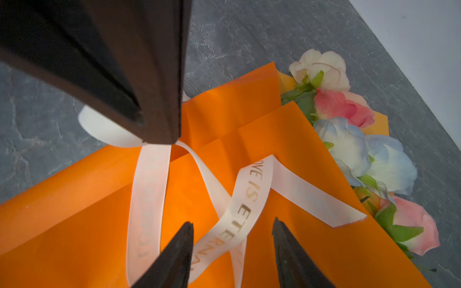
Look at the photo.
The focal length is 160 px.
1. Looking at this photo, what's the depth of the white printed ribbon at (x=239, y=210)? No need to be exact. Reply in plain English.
I'd estimate 11 cm.
